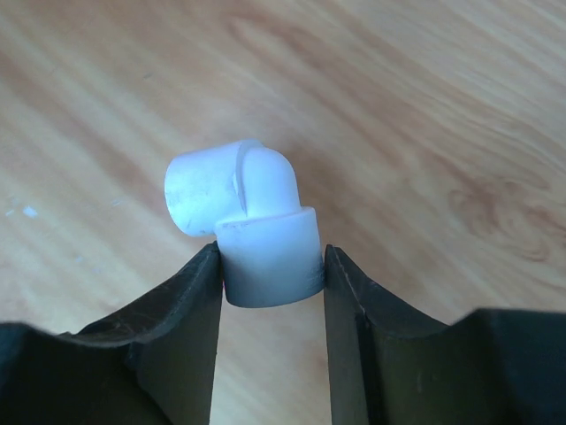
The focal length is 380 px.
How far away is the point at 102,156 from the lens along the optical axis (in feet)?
0.63

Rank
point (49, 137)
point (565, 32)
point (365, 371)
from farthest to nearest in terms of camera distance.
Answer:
point (49, 137), point (565, 32), point (365, 371)

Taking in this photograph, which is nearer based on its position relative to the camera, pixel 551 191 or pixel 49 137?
pixel 551 191

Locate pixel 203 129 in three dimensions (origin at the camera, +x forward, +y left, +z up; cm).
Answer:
(18.0, 3.8, 3.9)

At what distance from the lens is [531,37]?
5.97 inches

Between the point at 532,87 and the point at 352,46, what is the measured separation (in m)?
0.07

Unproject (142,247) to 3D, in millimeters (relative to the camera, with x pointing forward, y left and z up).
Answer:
(193, 72, -18)

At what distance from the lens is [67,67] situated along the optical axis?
189 mm

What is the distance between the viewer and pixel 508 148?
15.8 centimetres

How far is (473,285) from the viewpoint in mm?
167

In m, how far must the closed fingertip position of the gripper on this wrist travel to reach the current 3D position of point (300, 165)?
0.05

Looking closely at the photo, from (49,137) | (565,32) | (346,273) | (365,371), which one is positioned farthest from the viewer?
(49,137)

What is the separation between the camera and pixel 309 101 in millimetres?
170

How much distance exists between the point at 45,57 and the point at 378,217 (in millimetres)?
185

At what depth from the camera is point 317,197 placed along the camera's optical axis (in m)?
0.17

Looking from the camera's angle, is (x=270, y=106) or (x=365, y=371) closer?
(x=365, y=371)

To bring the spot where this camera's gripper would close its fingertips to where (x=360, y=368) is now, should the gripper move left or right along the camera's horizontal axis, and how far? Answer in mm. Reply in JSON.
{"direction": "right", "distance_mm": 27}

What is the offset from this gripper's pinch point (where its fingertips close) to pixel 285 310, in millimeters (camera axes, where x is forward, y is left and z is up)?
(35, -11, -30)

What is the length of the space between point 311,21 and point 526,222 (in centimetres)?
12.5

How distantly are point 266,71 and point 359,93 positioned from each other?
0.141ft

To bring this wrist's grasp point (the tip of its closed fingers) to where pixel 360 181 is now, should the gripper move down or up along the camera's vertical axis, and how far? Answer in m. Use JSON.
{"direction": "up", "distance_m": 0.031}

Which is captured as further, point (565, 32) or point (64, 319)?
point (64, 319)

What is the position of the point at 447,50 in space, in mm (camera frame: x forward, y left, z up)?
(158, -68, 67)

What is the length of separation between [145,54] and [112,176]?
6.3 centimetres

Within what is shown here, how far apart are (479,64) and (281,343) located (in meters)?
0.15

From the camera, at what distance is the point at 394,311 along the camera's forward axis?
85 mm

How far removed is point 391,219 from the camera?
6.69 inches
